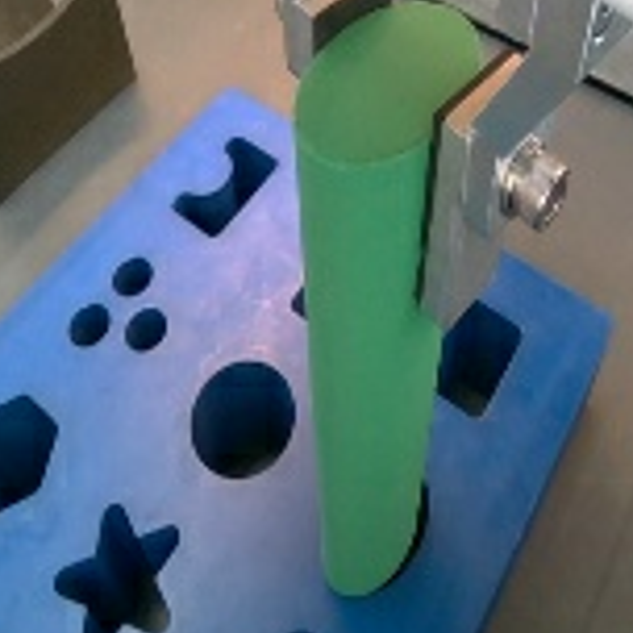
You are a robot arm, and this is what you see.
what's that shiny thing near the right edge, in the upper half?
It's a metal bolt on the gripper jaw.

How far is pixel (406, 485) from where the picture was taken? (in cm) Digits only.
19.4

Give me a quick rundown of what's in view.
A metal gripper is holding a long green peg upright over a blue board with variously shaped holes cut into it, including a star and a group of three small circles. The board sits on a grayish-tan surface. Part of a brown object is visible in the top left corner.

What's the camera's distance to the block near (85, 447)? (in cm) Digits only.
26.7

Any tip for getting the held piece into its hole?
Match its outline to the hole, then lower slowly.

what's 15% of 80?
12

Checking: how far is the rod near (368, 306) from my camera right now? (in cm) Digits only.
14.5

